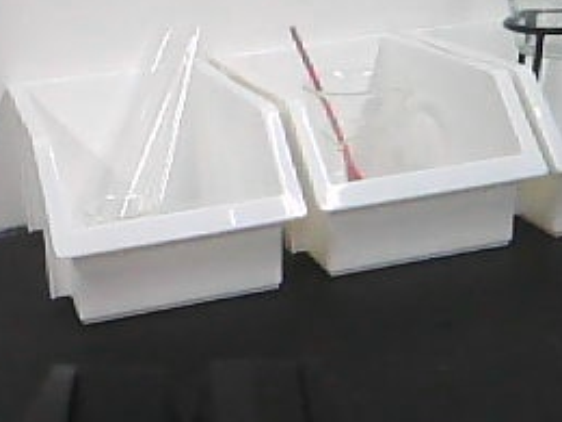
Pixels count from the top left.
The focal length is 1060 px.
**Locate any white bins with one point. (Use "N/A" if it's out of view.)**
<169, 267>

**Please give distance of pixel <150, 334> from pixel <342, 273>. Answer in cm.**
13.8

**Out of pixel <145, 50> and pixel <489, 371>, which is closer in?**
pixel <489, 371>

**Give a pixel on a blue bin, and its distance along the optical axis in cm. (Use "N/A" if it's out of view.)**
N/A

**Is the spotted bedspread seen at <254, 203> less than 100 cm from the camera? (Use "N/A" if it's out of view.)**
N/A

